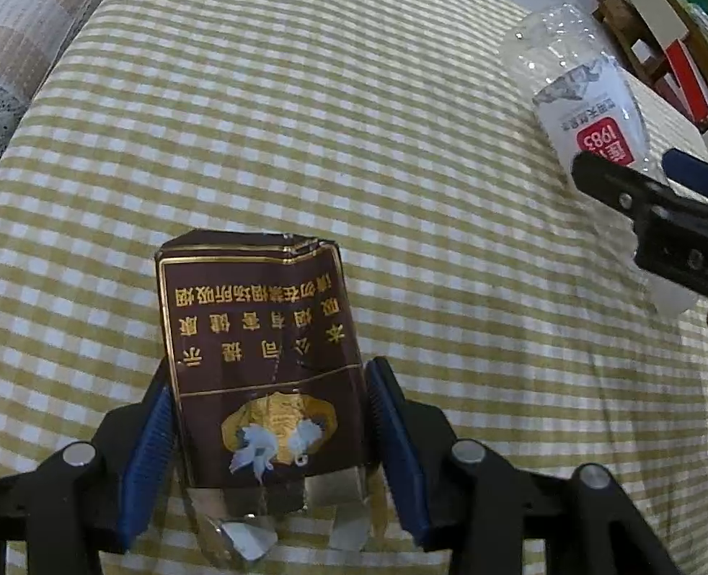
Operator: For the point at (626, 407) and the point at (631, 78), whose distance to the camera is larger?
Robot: the point at (631, 78)
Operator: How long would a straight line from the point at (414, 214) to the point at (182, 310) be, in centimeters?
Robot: 10.1 cm
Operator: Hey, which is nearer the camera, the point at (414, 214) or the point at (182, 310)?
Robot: the point at (182, 310)
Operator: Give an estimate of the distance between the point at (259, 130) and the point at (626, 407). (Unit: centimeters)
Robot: 21.0 cm
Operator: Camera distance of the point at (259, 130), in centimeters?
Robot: 16.0 cm
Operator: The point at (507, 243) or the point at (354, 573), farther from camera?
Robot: the point at (507, 243)
